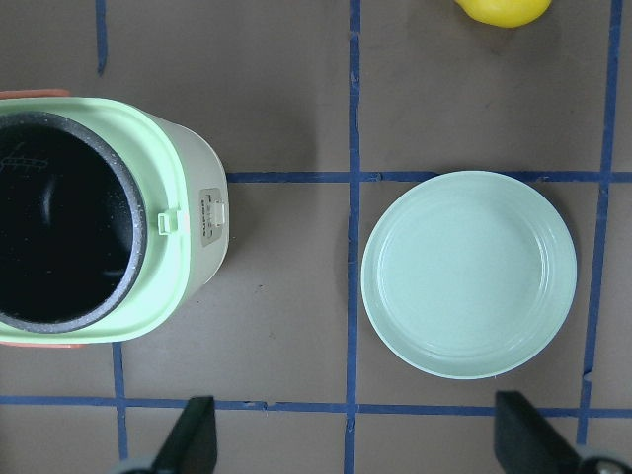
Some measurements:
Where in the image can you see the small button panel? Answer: 210,217
